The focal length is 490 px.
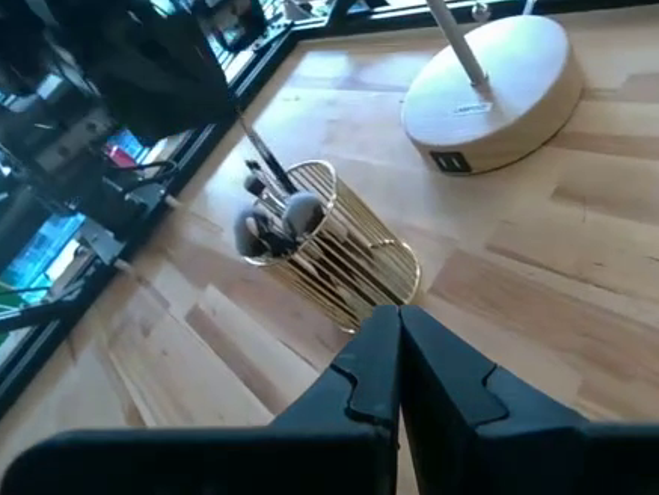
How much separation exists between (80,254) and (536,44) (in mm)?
685

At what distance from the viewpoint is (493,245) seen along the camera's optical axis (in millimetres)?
327

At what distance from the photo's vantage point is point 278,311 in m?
0.429

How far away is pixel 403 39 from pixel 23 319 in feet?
1.903

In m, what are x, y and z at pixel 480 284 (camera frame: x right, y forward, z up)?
(0.099, 0.317, -0.024)

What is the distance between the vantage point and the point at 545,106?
328mm

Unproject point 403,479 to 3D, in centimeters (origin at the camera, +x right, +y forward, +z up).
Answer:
(4.2, 27.9, -13.1)

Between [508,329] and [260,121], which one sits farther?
[260,121]

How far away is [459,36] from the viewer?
34.8 centimetres

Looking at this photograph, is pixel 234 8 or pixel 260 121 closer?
pixel 234 8

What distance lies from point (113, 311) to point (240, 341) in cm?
26.2

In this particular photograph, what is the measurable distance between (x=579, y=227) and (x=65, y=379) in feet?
1.909

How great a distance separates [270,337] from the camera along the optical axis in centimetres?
41.6

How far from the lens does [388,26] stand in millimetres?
586

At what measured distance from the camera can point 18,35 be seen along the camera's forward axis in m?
0.349

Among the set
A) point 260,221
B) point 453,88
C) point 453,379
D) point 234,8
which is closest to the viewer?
point 453,379

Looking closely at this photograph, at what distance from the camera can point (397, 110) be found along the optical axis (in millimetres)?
483

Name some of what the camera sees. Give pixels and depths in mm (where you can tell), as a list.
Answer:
- thin dark brush (269, 160)
- cup (341, 261): 302 mm
